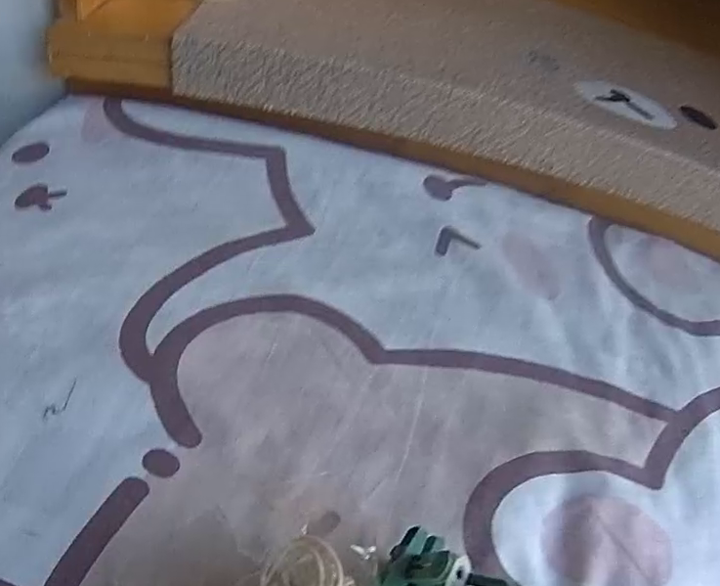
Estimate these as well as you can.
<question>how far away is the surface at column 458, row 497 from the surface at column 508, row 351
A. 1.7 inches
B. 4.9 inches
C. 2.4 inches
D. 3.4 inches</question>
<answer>D</answer>
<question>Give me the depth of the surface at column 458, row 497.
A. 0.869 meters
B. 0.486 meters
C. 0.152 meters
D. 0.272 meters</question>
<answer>D</answer>
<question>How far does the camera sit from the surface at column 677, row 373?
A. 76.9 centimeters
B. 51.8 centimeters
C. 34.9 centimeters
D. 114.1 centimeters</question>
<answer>C</answer>
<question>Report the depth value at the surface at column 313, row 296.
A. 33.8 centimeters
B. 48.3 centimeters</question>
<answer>A</answer>
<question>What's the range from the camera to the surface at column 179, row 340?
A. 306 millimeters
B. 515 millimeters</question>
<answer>A</answer>
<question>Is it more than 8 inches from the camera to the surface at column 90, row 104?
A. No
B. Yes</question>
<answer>B</answer>
